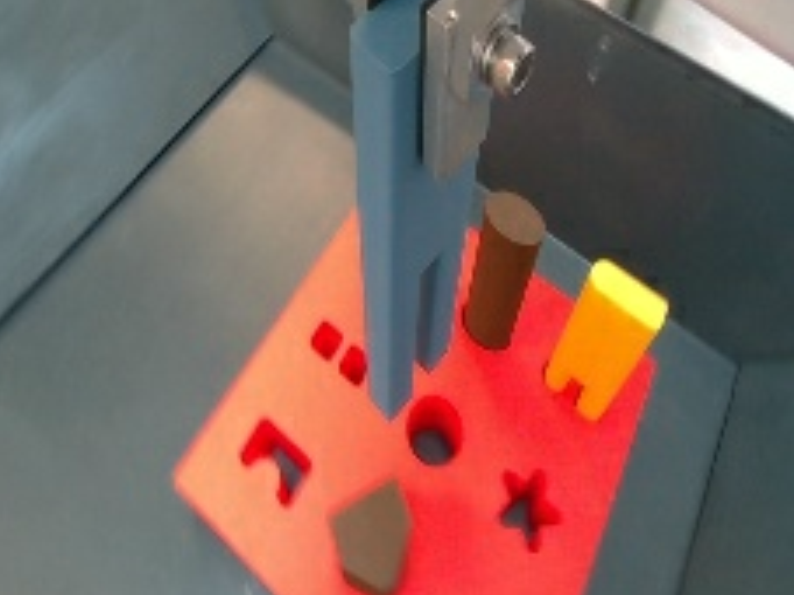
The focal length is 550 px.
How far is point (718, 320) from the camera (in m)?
0.42
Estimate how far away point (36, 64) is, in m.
0.45
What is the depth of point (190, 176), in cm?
49.9
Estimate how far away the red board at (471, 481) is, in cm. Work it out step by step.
Real size ≈ 24.5 cm
Opposite edges: (226, 401), (605, 525)
Size in the image = √((605 − 226)² + (525 − 401)²) = 399 px
Depth = focal length × real size ÷ size in the image = 550 × 24.5 ÷ 399 = 33.8 cm
